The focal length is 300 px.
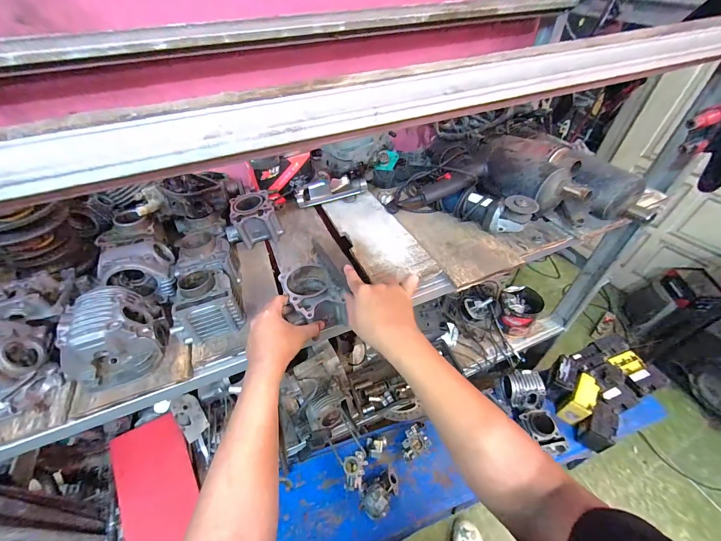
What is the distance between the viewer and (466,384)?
37.8 centimetres

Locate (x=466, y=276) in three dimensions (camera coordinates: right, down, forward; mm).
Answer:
(221, 13, 631)

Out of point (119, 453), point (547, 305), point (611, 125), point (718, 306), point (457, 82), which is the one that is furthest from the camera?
point (547, 305)

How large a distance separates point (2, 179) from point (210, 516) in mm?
337

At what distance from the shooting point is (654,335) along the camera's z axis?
1574mm

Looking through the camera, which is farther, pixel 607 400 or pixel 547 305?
pixel 547 305

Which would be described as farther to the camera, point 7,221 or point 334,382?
point 334,382

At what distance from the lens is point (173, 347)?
53.2 centimetres

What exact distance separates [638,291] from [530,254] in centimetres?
152.4

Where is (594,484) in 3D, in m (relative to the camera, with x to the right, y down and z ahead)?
(0.941, 0.860, 1.226)

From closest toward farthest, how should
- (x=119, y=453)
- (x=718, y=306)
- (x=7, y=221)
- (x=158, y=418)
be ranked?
(x=7, y=221) < (x=119, y=453) < (x=158, y=418) < (x=718, y=306)

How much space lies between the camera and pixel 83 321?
1.485ft

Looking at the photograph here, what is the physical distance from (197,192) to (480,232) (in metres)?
0.64

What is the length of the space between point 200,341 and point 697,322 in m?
2.02

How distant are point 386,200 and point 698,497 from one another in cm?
164.5

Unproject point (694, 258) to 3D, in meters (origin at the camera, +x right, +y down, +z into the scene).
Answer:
(1.660, -0.060, 1.514)

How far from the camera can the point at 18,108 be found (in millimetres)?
658

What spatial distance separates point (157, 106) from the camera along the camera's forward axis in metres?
0.27

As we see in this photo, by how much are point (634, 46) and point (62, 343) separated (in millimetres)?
928

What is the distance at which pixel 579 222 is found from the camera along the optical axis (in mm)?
702

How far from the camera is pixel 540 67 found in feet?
1.22

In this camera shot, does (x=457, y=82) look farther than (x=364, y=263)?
No

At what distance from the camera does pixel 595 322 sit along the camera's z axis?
1693 millimetres
